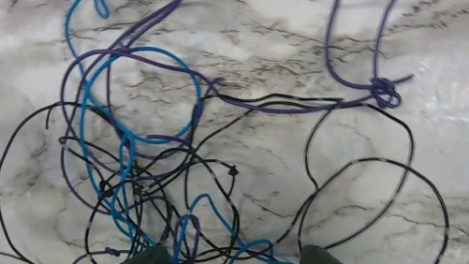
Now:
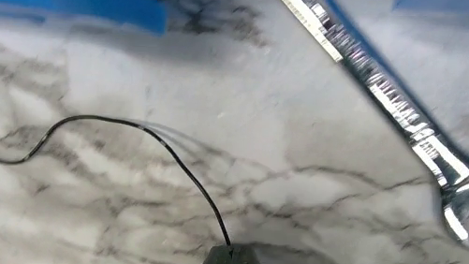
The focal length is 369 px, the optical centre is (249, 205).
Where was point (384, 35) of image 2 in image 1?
out of view
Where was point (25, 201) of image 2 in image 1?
[6, 20]
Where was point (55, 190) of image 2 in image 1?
out of view
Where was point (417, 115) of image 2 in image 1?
out of view
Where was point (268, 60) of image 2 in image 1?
out of view
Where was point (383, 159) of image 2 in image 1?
out of view
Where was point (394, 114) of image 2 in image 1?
out of view
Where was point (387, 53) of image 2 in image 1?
out of view
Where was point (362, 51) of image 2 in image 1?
out of view
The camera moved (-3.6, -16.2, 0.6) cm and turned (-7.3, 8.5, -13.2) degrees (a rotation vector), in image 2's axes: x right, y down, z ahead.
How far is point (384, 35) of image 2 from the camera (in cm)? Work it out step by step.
In image 1: out of view, so can't triangulate
Depth ≈ 12.2 cm
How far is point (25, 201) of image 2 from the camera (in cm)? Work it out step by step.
In image 1: (6, 20)
Lens distortion: small
Corrected for the turn = (6, 20) rotated by (7.3, -8.5, 13.2) degrees = (-42, -141)
Shift in y = -141 - 201 = -342 px
Pixels from centre = -141 - 205 = -346 px
Depth = (focal length · move down - pixels from centre · move ahead) / shift = (369 · (-16.2) - (-346) · 0.6) / (-342) = (-5977.8 - (-207.6)) / (-342) = -5770.2 / (-342) = 16.9 cm
